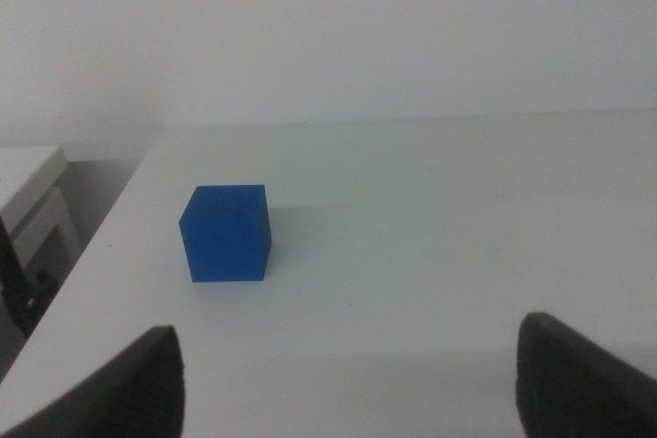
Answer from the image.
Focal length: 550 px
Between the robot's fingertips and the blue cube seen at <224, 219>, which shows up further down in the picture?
the robot's fingertips
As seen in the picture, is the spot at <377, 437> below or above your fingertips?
below
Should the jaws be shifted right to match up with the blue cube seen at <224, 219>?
no
